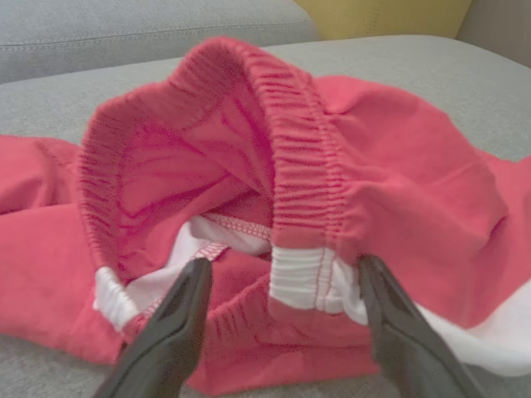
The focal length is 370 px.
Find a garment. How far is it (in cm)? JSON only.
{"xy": [243, 155], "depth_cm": 13.6}
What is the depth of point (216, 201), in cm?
15.0
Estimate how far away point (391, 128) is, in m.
0.12
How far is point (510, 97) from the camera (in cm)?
38.8
